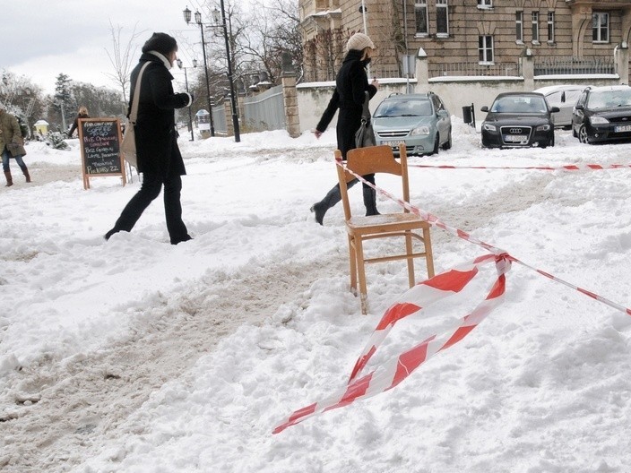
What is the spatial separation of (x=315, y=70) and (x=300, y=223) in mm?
28256

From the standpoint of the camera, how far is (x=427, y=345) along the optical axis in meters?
2.43

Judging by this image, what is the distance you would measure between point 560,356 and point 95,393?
242 cm

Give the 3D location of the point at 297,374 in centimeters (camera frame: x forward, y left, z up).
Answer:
(333, 10, -73)

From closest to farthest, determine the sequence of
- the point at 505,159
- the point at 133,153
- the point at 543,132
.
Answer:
the point at 133,153, the point at 505,159, the point at 543,132

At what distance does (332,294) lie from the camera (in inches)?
178

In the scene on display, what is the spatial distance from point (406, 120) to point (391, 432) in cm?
1328

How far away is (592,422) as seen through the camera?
259 cm

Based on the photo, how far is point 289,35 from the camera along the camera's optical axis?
149 feet

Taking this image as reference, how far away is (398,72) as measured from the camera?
3217 centimetres

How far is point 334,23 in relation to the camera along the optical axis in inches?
1451

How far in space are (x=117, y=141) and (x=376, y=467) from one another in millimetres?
11870

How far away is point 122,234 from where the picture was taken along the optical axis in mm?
6304

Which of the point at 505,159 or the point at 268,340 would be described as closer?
the point at 268,340

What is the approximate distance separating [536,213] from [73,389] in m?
5.08

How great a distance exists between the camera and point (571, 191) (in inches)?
313

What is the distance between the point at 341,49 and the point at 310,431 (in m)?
33.5

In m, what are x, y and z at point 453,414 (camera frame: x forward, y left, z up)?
(2.75, -0.60, -0.78)

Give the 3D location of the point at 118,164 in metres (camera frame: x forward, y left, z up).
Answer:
(12.89, 3.98, 1.46)

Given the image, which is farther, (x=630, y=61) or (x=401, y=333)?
(x=630, y=61)

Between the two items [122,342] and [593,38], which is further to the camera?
[593,38]

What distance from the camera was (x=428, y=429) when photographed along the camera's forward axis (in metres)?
2.65

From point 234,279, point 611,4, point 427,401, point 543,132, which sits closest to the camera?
point 427,401
